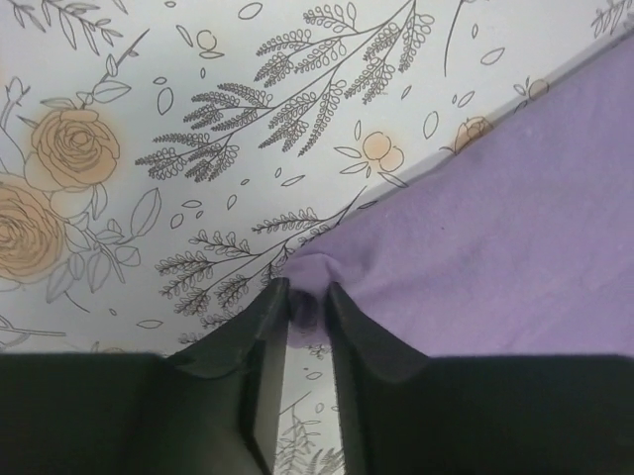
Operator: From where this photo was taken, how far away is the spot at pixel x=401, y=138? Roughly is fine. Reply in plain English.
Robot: It's roughly 14 centimetres from the lens.
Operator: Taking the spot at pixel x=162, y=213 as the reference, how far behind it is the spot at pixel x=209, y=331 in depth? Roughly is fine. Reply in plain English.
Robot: Just about 2 centimetres.
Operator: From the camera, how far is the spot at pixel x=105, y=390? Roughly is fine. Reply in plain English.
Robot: About 3 centimetres.
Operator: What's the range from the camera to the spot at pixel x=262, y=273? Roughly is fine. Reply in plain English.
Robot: I'd estimate 16 centimetres.
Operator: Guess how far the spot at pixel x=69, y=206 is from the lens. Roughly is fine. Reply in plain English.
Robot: It's roughly 14 centimetres from the lens.
